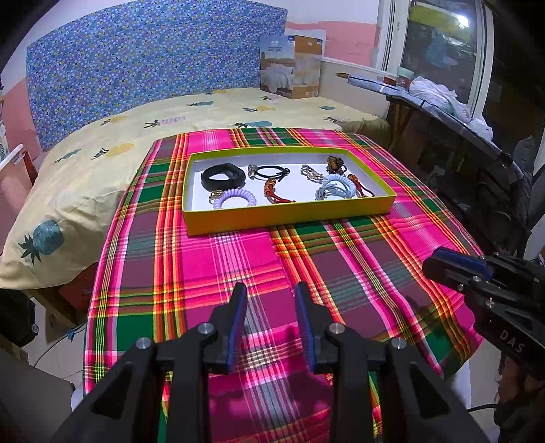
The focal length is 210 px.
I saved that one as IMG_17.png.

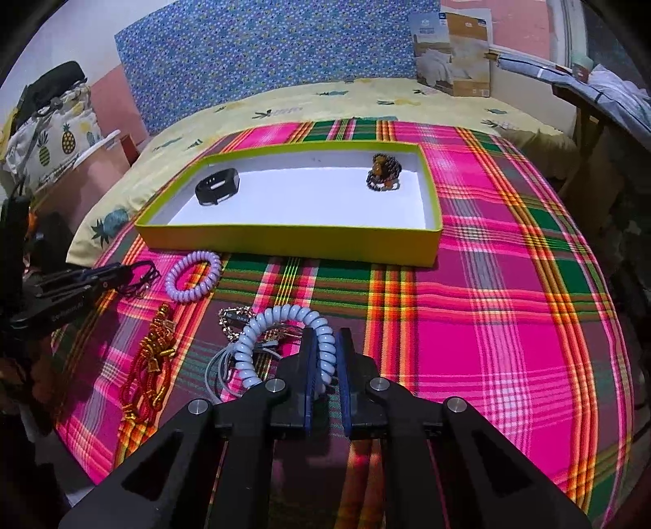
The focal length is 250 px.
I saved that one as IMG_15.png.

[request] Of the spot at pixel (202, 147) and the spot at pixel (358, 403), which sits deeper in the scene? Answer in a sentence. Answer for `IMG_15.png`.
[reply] Out of the spot at pixel (202, 147) and the spot at pixel (358, 403), the one further from the camera is the spot at pixel (202, 147).
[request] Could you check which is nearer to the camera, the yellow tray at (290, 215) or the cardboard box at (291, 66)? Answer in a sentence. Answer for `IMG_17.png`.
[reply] The nearer to the camera, of the yellow tray at (290, 215) and the cardboard box at (291, 66), is the yellow tray.
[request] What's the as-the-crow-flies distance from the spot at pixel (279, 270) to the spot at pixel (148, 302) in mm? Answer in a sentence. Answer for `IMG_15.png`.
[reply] The 3D distance between the spot at pixel (279, 270) and the spot at pixel (148, 302) comes to 121 millimetres.
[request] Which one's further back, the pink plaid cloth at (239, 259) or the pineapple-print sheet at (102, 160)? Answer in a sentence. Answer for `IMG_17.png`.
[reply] Of the pink plaid cloth at (239, 259) and the pineapple-print sheet at (102, 160), the one with the larger depth is the pineapple-print sheet.
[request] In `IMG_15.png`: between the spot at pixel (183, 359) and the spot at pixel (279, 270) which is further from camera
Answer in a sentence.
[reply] Checking the spot at pixel (183, 359) against the spot at pixel (279, 270), the farther from the camera turns out to be the spot at pixel (279, 270).
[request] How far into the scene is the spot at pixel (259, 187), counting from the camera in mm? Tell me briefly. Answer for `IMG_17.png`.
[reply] The depth of the spot at pixel (259, 187) is 289 millimetres.
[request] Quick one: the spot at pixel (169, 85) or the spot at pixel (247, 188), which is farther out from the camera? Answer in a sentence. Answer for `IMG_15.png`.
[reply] Between the spot at pixel (169, 85) and the spot at pixel (247, 188), the one that lies farther from the camera is the spot at pixel (169, 85).
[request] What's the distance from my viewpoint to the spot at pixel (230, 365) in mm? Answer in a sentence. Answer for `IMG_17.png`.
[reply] The z-distance from the camera to the spot at pixel (230, 365) is 62 millimetres.
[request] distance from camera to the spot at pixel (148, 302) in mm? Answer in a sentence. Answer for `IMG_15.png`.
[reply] Seen from the camera, the spot at pixel (148, 302) lies at a depth of 175 millimetres.
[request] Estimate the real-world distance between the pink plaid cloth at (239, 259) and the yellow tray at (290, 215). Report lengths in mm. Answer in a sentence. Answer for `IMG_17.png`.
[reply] The pink plaid cloth at (239, 259) and the yellow tray at (290, 215) sit about 74 millimetres from each other.
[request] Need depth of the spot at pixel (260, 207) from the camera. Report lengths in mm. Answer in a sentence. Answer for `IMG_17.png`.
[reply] Seen from the camera, the spot at pixel (260, 207) lies at a depth of 211 millimetres.
